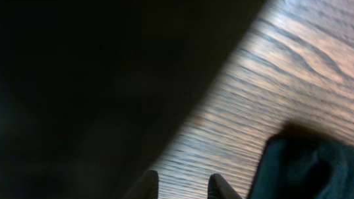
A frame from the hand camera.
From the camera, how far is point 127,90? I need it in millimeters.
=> It's about 102 mm away.
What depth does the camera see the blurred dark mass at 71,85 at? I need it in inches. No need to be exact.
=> Somewhere near 4 in.
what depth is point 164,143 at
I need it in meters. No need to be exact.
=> 0.11 m from the camera.
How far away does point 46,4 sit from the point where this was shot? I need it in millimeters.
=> I'd say 87 mm.
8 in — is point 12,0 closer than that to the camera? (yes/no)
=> Yes.
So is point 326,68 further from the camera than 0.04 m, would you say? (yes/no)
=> Yes.
